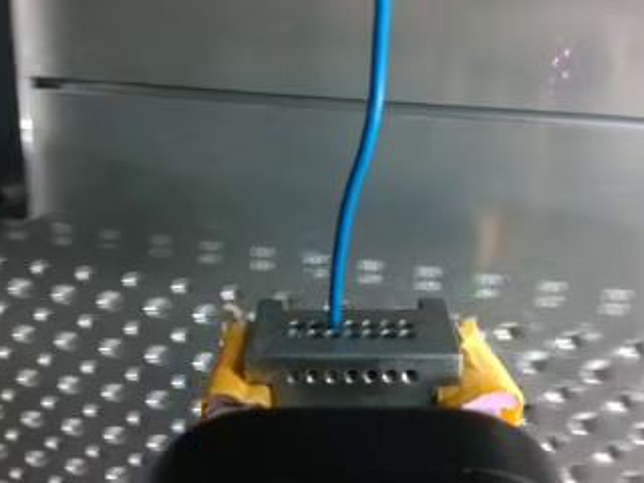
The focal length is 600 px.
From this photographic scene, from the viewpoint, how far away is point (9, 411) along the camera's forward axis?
0.874 feet

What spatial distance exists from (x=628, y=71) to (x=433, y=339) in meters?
0.109

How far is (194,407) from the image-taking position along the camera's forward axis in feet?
0.791

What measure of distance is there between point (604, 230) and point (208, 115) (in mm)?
134

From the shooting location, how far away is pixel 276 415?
0.084 m

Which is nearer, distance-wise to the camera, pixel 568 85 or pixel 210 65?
pixel 568 85

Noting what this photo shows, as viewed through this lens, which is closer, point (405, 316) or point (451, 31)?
point (405, 316)

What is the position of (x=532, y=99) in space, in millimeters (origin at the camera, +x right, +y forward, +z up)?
(63, 182, 43)

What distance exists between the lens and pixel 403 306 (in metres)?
0.209

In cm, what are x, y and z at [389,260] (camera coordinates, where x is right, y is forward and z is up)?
(2.3, 20.7, -0.7)

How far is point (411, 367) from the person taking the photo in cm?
11.6

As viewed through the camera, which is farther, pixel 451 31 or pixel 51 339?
pixel 51 339

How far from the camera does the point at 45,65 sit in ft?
0.717

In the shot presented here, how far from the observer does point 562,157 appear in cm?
18.4

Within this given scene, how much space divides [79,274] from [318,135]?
111mm

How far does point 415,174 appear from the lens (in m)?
0.197

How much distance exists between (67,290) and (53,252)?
0.016m
